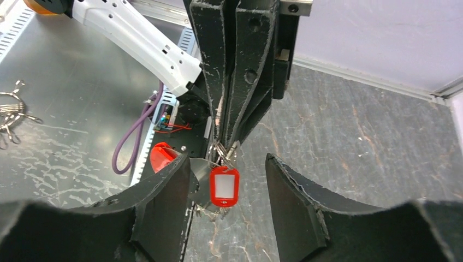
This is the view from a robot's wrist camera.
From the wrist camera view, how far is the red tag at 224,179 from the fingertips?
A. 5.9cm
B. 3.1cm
B. 3.1cm
